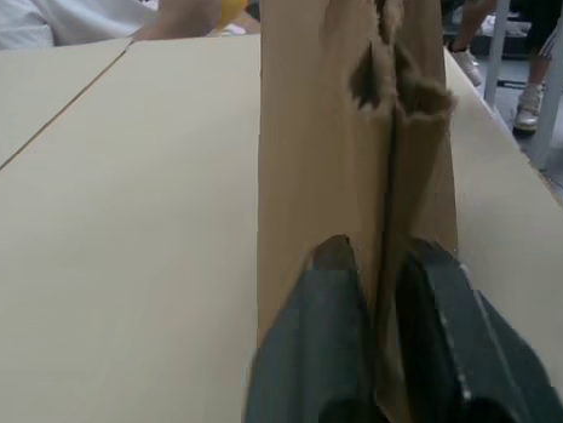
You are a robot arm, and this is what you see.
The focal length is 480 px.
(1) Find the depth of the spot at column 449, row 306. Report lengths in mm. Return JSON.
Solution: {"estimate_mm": 66}
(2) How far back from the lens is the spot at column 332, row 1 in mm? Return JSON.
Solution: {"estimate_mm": 92}
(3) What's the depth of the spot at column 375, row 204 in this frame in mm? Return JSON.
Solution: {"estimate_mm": 71}
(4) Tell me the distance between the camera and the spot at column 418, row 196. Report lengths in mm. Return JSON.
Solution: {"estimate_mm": 70}
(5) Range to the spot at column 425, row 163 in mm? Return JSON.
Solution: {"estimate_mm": 69}
